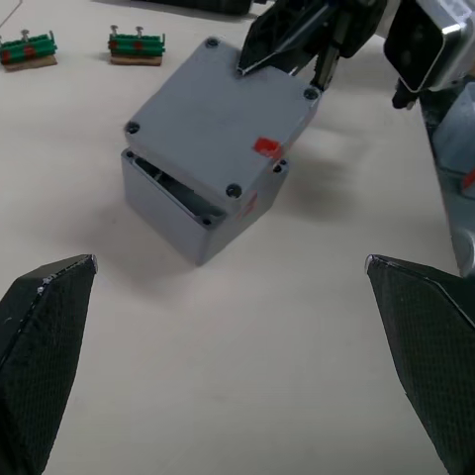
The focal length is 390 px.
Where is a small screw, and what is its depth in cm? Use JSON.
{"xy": [133, 128], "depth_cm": 20.6}
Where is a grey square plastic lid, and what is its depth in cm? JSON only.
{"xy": [204, 123], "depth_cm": 19.9}
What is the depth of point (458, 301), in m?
0.069
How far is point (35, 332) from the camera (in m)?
0.067
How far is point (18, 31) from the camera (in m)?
0.353
